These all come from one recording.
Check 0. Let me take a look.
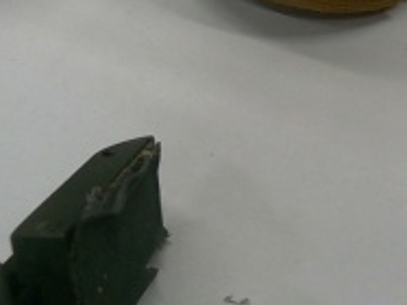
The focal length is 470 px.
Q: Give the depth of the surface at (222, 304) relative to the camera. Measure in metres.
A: 0.098
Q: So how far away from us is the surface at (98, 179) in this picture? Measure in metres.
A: 0.079
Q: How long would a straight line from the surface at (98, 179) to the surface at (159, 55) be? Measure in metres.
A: 0.067
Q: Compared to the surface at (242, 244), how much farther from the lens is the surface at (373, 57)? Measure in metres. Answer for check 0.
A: 0.022
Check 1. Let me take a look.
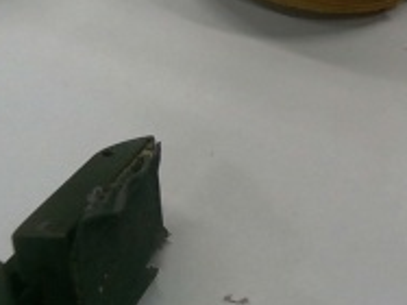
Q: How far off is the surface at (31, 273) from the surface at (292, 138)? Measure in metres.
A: 0.069
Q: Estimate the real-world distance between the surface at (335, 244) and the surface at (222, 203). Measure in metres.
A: 0.027
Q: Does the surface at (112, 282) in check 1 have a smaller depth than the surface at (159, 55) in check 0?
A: yes
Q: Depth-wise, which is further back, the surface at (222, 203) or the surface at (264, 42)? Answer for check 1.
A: surface at (264, 42)
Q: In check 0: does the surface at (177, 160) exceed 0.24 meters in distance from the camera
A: no
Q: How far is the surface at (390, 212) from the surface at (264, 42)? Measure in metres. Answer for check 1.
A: 0.061
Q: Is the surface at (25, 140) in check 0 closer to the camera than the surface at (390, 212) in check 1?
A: no
